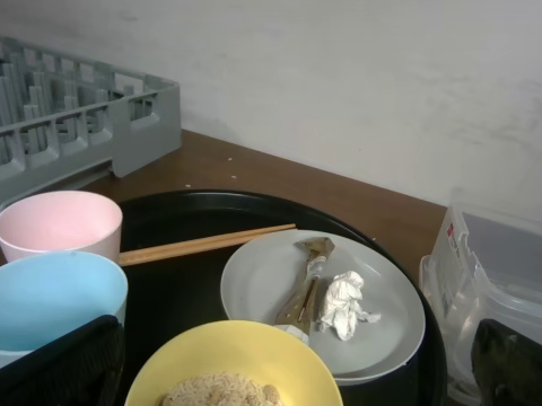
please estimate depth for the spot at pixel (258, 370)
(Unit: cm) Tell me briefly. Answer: Roughly 25.1 centimeters from the viewpoint.
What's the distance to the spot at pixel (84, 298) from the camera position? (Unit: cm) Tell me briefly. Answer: 24.1 centimeters or so.
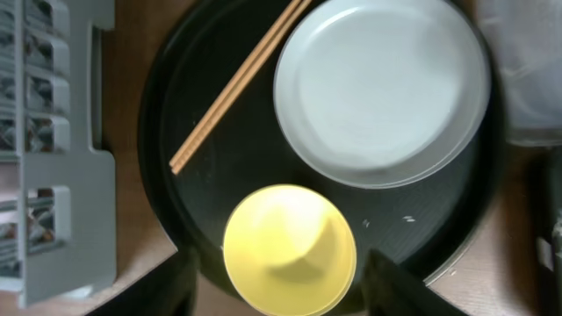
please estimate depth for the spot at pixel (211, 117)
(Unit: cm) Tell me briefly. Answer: Roughly 31.8 centimeters from the viewpoint.
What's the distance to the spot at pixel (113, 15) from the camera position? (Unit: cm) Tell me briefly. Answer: 35.1 centimeters or so.
